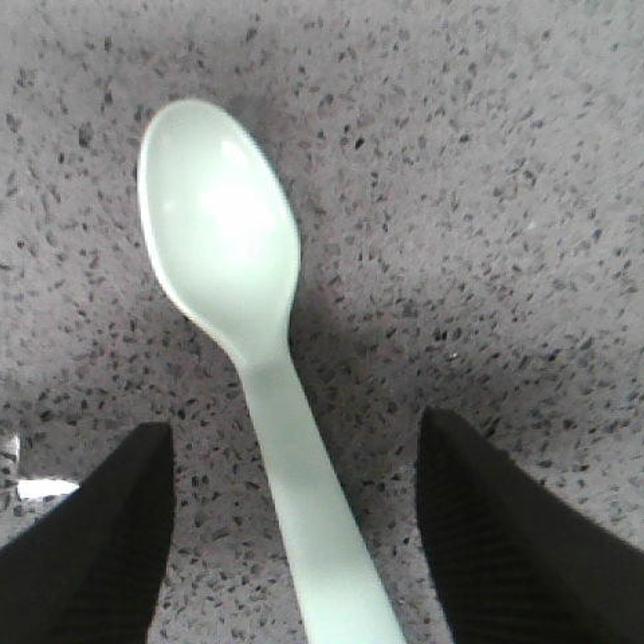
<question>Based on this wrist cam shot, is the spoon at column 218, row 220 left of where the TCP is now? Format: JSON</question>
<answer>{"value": true}</answer>
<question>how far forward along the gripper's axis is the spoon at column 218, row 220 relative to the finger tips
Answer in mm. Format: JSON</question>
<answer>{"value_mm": 42}</answer>
